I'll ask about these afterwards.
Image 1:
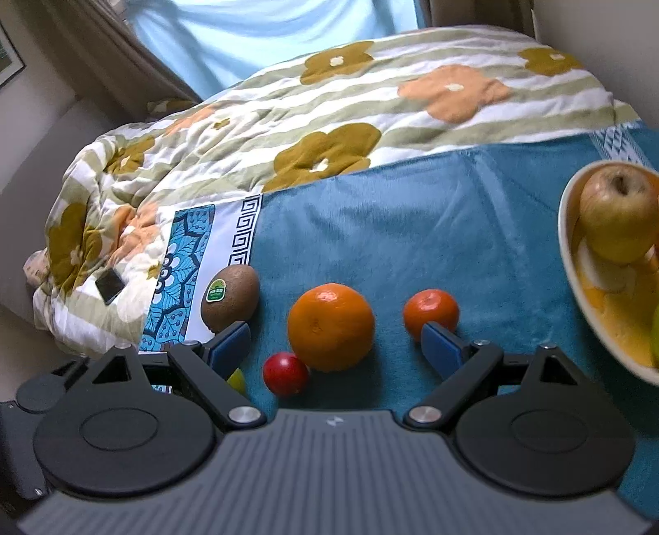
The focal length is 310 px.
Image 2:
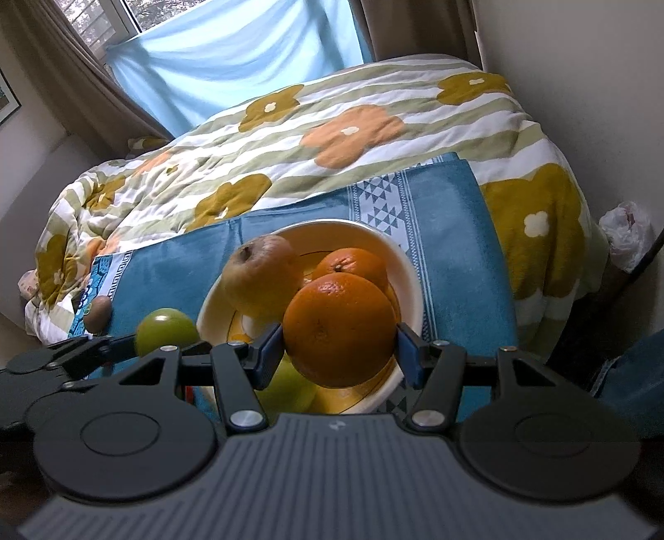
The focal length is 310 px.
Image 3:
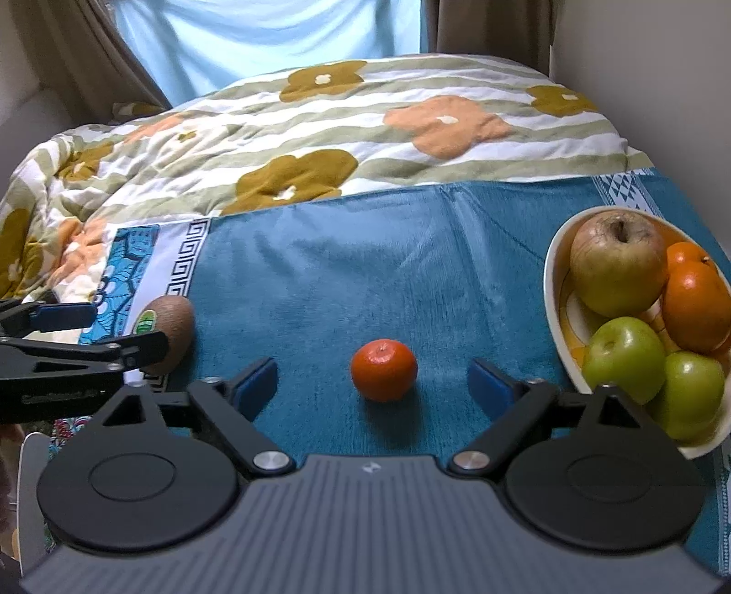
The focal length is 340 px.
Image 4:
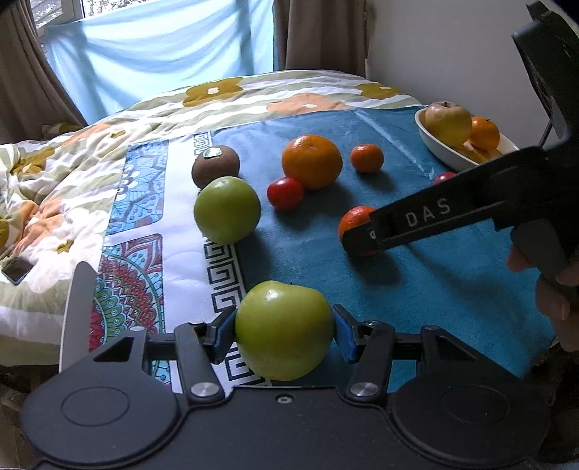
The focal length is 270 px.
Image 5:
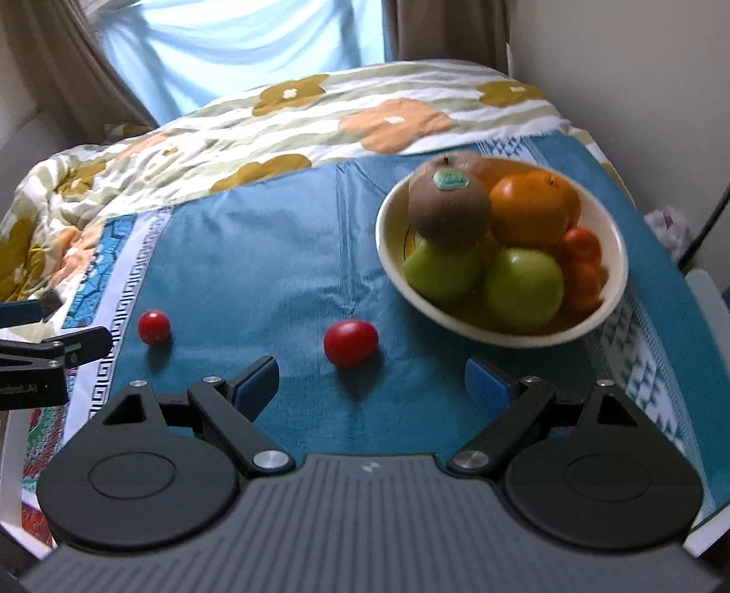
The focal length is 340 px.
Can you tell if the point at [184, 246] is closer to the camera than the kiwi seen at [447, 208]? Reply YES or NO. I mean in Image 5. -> NO.
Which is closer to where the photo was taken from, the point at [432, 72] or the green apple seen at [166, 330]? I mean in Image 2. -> The green apple seen at [166, 330].
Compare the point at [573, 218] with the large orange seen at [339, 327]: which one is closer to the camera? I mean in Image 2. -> The large orange seen at [339, 327].
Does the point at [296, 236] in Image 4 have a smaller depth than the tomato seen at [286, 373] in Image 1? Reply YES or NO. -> NO.
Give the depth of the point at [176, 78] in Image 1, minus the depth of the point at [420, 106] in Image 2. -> 46.2 cm.
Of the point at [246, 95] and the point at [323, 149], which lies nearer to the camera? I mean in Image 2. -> The point at [323, 149].
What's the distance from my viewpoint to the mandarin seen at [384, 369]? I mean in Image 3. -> 17.8 cm.
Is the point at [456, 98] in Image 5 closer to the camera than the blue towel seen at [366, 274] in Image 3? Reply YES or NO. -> NO.
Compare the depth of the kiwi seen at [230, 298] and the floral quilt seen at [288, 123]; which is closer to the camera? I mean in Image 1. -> The kiwi.
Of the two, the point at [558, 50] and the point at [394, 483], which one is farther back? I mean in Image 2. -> The point at [558, 50].
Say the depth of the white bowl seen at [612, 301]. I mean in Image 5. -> 18.6 cm.
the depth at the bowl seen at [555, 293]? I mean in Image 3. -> 19.4 cm.
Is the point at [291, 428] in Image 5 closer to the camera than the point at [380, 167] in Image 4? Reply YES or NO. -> YES.
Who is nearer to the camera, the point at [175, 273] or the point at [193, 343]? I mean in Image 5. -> The point at [193, 343].
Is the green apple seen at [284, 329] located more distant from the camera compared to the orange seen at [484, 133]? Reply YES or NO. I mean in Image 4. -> NO.
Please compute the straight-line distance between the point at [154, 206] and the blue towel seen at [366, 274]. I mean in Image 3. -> 69.8 cm.
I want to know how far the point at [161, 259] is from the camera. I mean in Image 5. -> 32.8 cm.
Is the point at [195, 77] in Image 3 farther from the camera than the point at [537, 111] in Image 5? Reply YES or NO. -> YES.
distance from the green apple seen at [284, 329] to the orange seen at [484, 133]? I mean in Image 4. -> 41.3 cm.
